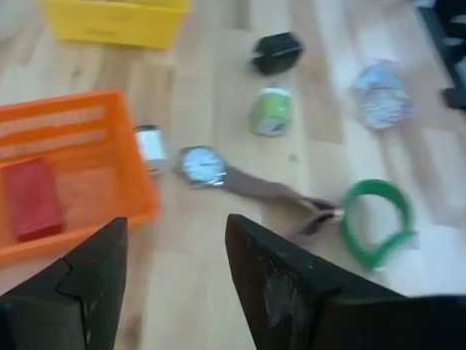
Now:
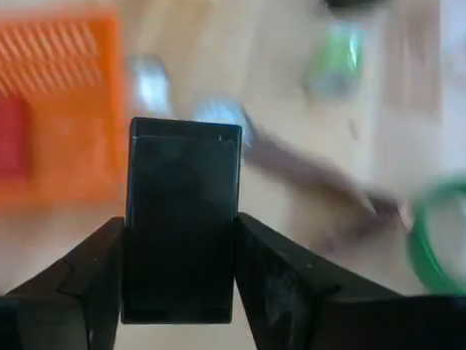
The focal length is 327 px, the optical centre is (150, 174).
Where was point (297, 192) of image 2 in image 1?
[264, 206]
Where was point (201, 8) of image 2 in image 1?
[169, 77]
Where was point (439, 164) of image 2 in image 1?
[350, 174]
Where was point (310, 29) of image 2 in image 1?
[250, 87]
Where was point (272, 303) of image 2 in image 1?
on the gripper
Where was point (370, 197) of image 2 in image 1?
[312, 203]
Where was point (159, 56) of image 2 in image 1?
[144, 116]
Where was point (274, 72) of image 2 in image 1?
[231, 121]
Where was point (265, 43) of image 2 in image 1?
[221, 100]
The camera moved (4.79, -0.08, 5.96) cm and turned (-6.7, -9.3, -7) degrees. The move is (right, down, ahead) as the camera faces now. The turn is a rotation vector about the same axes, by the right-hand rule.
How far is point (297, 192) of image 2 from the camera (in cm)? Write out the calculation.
In image 1: (264, 206)
Lens distortion: small
Without the rotation = (264, 206) rotated by (6.7, 9.3, 7) degrees = (324, 187)
Shift in x = 324 − 297 = 27 px
Pixels from centre = 324 − 150 = 174 px
Depth = (focal length × move right − pixels from centre × move ahead) / shift = (327 × 4.79 − 174 × 5.96) / 27 = (1566.33 − 1037.04) / 27 = 529.29 / 27 = 19.6 cm
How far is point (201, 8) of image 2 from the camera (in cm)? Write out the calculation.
In image 1: (169, 77)
Lens distortion: small
Without the rotation = (169, 77) rotated by (6.7, 9.3, 7) degrees = (240, 37)
Shift in x = 240 − 201 = 39 px
Pixels from centre = 240 − 150 = 90 px
Depth = (focal length × move right − pixels from centre × move ahead) / shift = (327 × 4.79 − 90 × 5.96) / 39 = (1566.33 − 536.4) / 39 = 1029.93 / 39 = 26.4 cm
